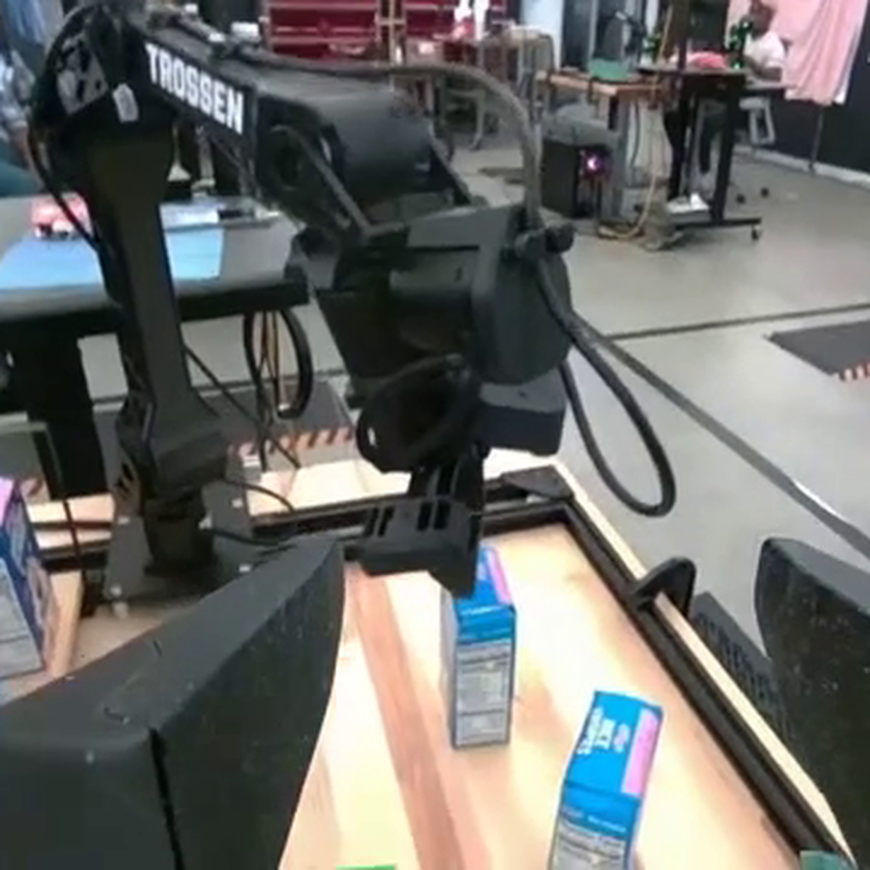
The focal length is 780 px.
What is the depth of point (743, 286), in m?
3.981
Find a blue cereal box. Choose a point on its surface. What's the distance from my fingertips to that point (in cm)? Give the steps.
Where the fingertips would meet: pixel (557, 570), depth ≈ 10.9 cm
Blue cereal box: pixel (607, 764), depth ≈ 39.4 cm
Ahead = object depth - fingertip depth = 39.4 - 10.9 = 28.5 cm
Right of the fingertips ≈ 5.3 cm
Down from the fingertips ≈ 14.7 cm
Straight-line distance = √(ahead² + right² + down²) = √(28.5² + 5.3² + 14.7²) = 32.5 cm
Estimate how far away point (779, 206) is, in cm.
544.4
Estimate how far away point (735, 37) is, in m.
4.400
